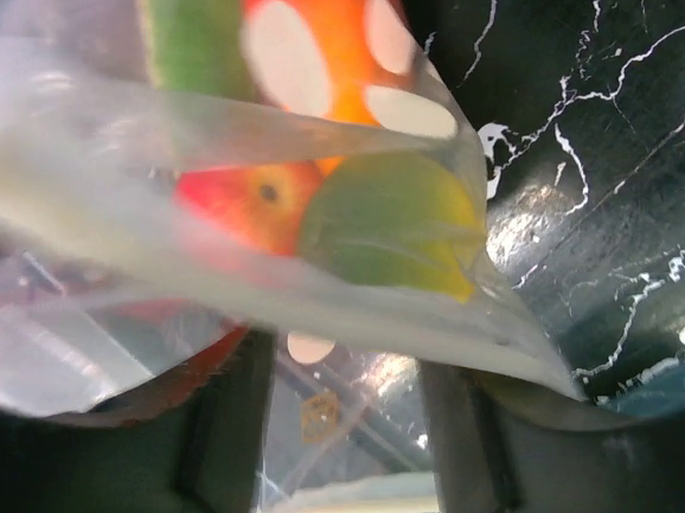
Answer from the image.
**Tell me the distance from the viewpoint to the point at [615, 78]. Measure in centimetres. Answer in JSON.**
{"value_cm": 18.3}

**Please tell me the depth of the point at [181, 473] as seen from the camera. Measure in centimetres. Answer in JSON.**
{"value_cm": 6.7}

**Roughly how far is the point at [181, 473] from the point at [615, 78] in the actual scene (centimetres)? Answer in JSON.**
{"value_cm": 20.4}

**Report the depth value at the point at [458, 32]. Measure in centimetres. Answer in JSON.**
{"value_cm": 20.3}

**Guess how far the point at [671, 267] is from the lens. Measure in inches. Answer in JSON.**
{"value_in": 7.9}

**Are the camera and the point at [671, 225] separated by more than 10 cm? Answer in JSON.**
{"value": true}

